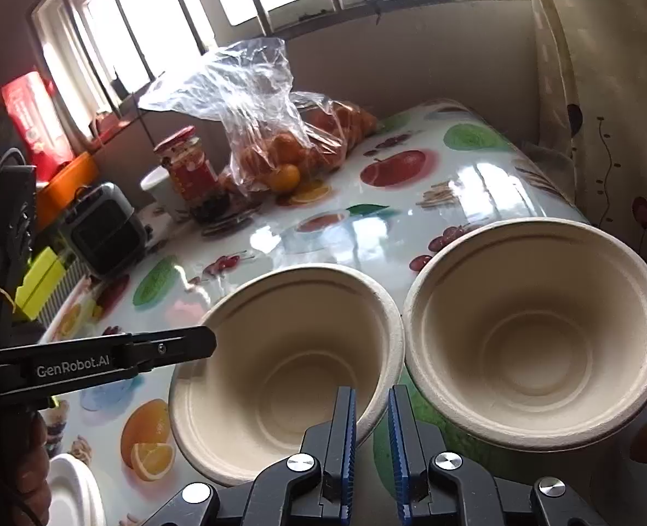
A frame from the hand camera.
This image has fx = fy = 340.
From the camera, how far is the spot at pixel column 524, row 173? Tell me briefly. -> About 28.0 cm.
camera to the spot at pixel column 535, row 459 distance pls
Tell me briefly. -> It's roughly 11.6 cm from the lens.
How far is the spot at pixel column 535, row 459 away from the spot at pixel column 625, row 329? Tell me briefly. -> Straight line: 7.8 cm.
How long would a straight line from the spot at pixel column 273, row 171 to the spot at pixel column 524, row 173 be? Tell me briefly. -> About 29.5 cm.
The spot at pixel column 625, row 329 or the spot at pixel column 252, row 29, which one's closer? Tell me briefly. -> Looks like the spot at pixel column 625, row 329.
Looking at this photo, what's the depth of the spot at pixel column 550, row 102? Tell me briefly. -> The spot at pixel column 550, row 102 sits about 46.6 cm away.
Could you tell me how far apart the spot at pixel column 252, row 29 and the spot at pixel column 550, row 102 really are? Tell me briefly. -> Roughly 60.4 cm.
